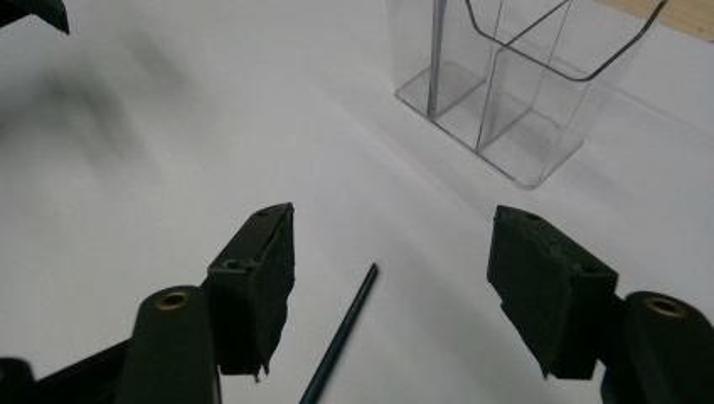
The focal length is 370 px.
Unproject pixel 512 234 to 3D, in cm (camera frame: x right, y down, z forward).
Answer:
(3.8, 0.8, 8.8)

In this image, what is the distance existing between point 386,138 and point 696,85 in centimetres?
21.2

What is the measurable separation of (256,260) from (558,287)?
0.196 ft

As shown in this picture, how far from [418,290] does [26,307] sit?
26.0cm

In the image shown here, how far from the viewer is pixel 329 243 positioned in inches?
9.00

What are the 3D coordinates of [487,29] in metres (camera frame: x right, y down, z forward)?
(0.084, -0.110, 0.233)

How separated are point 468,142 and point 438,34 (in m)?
0.074

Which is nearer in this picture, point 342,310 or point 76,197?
point 342,310

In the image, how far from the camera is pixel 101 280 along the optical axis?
0.244 metres

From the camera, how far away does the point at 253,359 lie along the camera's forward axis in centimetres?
7.2

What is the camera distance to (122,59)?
14.69 inches

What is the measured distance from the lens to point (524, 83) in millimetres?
172

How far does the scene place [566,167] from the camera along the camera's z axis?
0.755ft

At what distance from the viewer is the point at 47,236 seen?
271 mm

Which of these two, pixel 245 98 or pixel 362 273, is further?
pixel 245 98

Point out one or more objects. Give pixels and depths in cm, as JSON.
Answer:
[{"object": "holder", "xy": [522, 91], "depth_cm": 17.7}]

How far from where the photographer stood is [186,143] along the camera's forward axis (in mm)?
296

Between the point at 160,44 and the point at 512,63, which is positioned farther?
the point at 160,44
